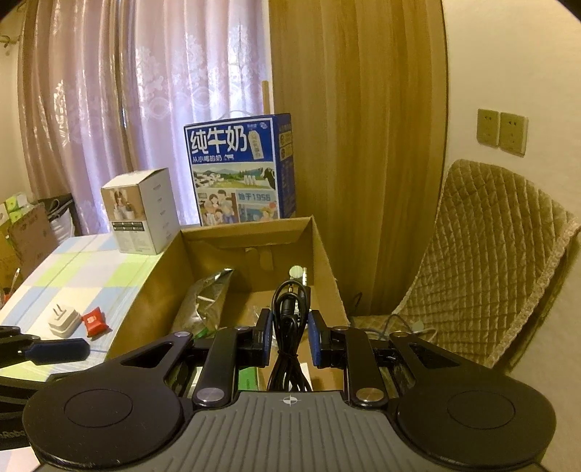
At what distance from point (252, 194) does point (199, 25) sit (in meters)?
1.26

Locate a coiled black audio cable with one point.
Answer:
(290, 312)

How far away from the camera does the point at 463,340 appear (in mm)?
538

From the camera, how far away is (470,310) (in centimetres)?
52.6

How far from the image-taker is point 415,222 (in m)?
0.80

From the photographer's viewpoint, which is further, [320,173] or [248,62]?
[248,62]

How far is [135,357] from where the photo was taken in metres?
0.07

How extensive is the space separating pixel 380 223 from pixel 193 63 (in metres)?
1.26

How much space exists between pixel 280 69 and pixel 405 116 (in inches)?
13.98

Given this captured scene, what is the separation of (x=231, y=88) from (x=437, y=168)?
108.6 centimetres

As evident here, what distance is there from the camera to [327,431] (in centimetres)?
4.6

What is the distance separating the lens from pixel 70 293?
0.47 m

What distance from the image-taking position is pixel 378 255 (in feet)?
2.76

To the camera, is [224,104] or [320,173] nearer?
[320,173]

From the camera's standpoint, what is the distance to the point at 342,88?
58.3cm

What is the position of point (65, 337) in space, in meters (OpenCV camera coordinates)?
(-0.407, 0.156, 0.351)

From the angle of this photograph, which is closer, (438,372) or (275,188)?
(438,372)

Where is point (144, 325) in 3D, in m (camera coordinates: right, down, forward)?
(-0.160, 0.082, 0.263)
